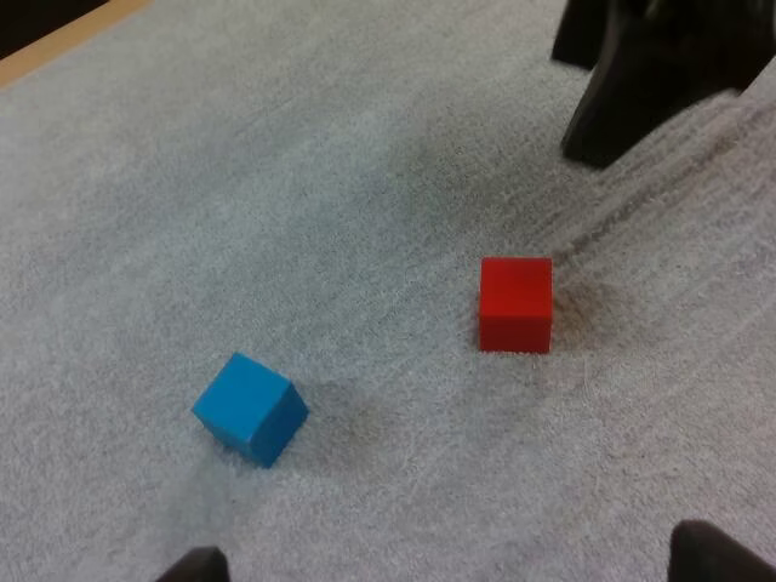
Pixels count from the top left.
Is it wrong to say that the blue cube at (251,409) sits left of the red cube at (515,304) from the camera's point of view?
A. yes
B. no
B
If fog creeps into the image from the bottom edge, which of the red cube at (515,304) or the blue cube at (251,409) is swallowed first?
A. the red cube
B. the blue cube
B
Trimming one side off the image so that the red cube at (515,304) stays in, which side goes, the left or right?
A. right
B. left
B
